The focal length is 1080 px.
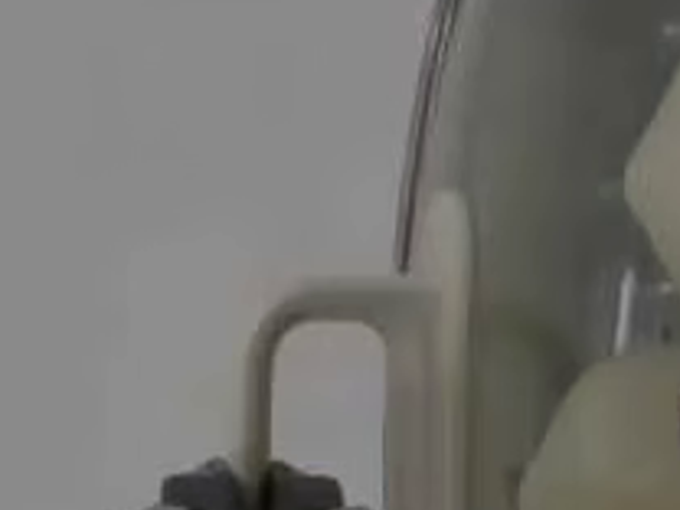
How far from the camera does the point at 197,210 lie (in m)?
0.582

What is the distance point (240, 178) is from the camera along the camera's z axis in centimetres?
59.0

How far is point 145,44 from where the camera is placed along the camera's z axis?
23.05 inches

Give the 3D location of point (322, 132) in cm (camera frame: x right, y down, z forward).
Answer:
(-1.2, -6.9, 60.6)

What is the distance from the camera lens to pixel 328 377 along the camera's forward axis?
59.9cm

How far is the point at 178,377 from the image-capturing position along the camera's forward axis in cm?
57.0

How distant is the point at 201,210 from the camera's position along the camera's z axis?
22.95 inches

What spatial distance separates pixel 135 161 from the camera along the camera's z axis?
0.577 metres

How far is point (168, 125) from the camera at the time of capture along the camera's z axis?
584 mm

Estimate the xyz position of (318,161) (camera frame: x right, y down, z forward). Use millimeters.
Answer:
(-14, -52, 604)

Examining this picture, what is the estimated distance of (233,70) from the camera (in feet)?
1.957

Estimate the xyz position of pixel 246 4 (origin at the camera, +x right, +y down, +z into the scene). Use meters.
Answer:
(-0.054, -0.141, 0.603)
